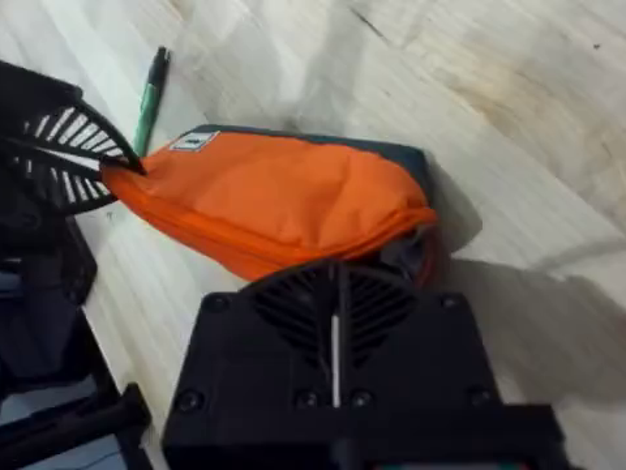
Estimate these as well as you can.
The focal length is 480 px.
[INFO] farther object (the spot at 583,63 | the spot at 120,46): spot at 120,46
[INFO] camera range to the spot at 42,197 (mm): 288
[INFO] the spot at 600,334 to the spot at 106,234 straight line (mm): 476
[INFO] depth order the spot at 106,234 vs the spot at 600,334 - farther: spot at 106,234
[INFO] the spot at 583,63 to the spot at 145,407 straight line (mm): 469
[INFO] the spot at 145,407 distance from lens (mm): 483
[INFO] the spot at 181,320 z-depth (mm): 434
